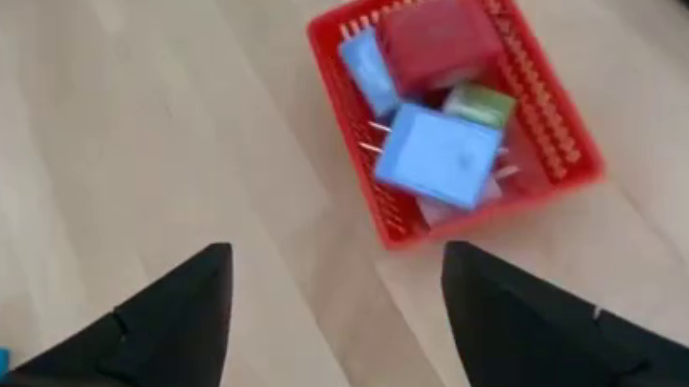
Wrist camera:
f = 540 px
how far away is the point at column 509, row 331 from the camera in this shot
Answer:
8.3 cm.
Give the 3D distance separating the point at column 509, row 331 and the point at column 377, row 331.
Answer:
25.3 cm.
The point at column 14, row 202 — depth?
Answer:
41.7 cm.
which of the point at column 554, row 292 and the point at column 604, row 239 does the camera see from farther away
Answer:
The point at column 604, row 239.
